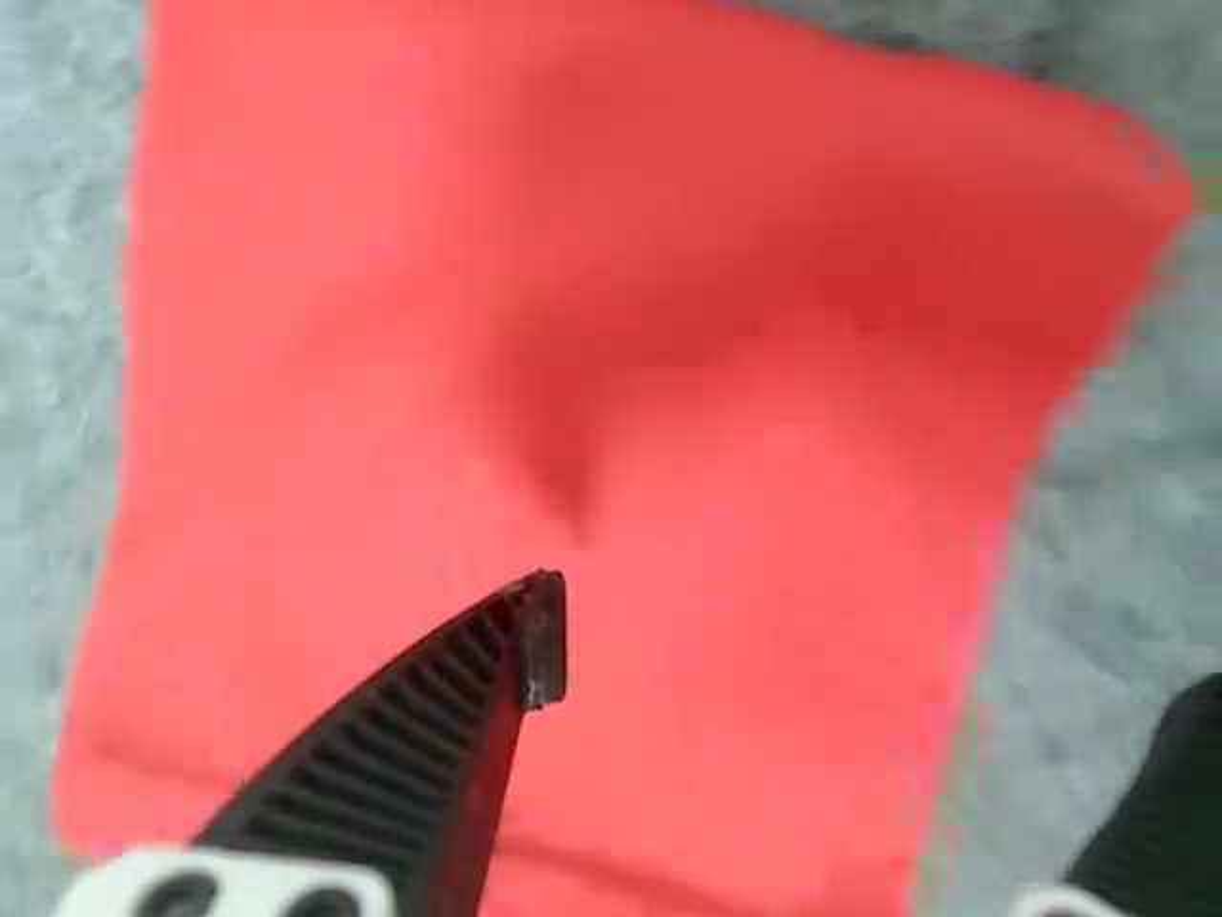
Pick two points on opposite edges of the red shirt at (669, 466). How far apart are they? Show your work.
True size ≈ 16.8 cm
Edges: (127, 401), (1014, 508)
Size in the image = √((1014 − 127)² + (508 − 401)²) = 893 px
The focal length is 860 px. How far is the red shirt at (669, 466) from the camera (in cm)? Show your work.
Depth = focal length × true size / size in the image = 860 × 16.8 / 893 = 16.2 cm
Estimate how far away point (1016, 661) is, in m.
0.16
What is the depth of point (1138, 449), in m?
0.15
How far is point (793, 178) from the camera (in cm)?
14.1
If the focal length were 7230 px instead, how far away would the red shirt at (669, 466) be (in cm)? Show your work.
Depth = focal length × true size / size in the image = 7230 × 16.8 / 893 = 136.0 cm
